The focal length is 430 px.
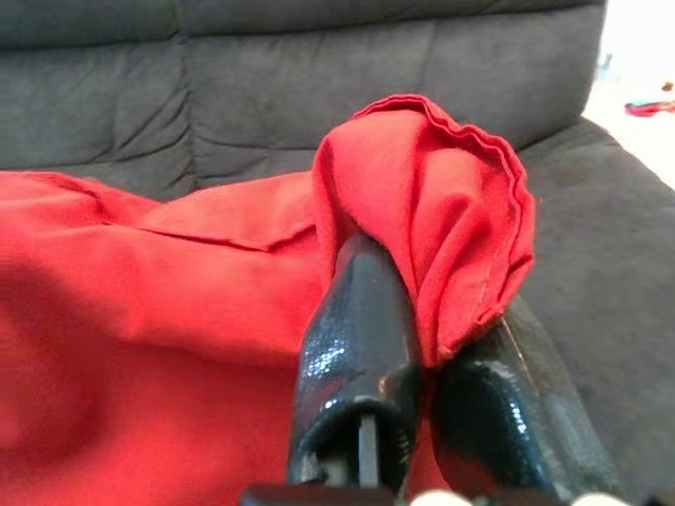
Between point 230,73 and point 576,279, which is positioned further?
point 230,73

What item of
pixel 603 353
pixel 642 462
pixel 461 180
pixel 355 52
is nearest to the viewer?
pixel 461 180

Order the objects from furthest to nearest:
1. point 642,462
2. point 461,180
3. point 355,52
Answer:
point 355,52 > point 642,462 > point 461,180

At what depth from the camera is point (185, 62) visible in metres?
0.739

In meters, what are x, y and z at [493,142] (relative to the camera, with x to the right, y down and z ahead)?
(0.027, -0.019, 0.075)

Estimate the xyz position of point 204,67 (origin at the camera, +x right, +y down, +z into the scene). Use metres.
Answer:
(-0.230, -0.311, 0.733)

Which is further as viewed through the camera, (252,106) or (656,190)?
(252,106)

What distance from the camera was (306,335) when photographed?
0.199 ft

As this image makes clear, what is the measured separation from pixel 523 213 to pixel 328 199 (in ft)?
0.125

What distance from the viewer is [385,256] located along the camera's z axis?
2.57 inches

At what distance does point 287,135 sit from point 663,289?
0.572m

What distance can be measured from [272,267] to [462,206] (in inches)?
2.15

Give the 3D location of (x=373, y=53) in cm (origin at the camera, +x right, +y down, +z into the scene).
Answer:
(6.0, -32.1, 69.8)

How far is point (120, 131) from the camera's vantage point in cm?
75.9

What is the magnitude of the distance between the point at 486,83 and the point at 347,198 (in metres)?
0.705

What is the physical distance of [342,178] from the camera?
8.4cm

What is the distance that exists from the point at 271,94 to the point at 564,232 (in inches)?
19.75

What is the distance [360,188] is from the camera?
0.077 metres

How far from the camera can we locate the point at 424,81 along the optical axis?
70.0 centimetres

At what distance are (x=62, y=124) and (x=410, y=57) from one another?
0.615 m

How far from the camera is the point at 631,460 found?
1.198 ft

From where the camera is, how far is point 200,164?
30.92 inches

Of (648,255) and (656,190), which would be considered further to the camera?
(656,190)
